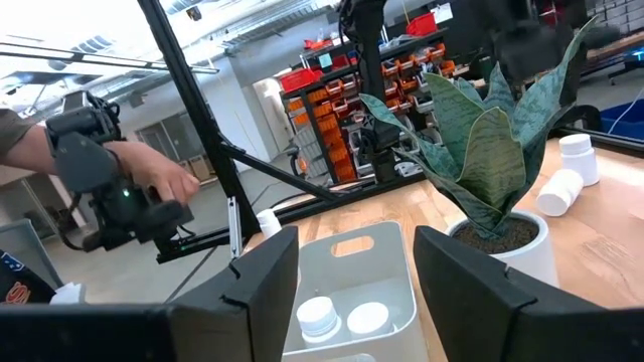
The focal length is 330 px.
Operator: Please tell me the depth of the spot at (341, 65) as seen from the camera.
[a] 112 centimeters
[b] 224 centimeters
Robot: b
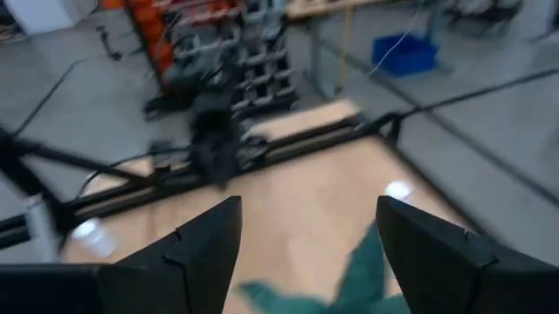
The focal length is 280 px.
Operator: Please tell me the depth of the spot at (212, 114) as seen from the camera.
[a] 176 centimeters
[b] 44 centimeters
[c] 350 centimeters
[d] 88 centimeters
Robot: b
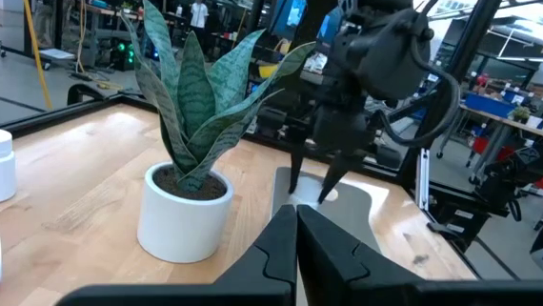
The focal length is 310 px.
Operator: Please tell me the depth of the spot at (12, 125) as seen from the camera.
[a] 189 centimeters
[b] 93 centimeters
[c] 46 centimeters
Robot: c
